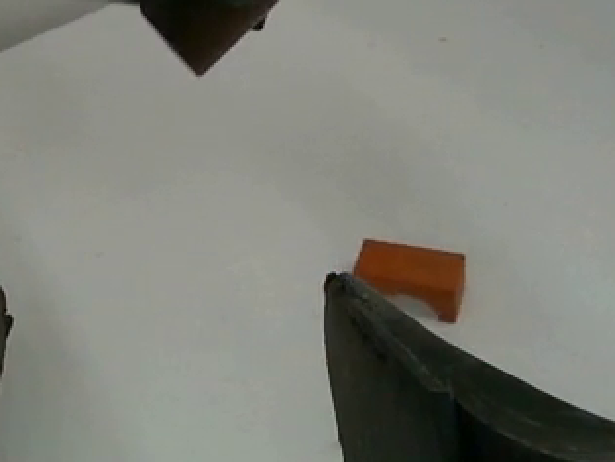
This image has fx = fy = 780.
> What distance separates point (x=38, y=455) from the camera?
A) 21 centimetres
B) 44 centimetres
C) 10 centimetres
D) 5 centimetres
B
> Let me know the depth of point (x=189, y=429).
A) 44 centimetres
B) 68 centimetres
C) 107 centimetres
A
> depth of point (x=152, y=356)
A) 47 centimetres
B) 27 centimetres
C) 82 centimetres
A
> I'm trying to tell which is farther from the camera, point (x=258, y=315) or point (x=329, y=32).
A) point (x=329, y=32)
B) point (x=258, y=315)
A
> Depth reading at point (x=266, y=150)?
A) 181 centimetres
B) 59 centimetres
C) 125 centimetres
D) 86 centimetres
B
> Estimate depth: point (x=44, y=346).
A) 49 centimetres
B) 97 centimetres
A
